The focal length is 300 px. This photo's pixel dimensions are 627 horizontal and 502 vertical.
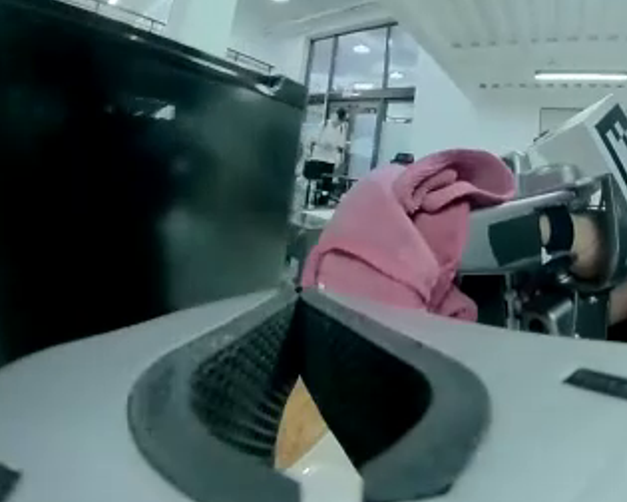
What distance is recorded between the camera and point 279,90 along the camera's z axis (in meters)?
0.304

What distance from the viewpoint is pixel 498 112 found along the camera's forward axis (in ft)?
14.690

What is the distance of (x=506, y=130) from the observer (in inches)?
177.18

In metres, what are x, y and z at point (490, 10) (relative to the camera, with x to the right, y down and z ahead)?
(1.954, -2.298, 2.198)

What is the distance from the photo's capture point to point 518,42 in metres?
2.720

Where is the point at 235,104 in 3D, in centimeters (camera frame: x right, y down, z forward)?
(-7.9, -14.4, 27.1)

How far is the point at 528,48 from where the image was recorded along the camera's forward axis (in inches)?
108.60

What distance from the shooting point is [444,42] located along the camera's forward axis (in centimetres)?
295.4

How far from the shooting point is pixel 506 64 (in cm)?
306.7

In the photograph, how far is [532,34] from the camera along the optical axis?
2.445m

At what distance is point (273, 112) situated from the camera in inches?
12.22
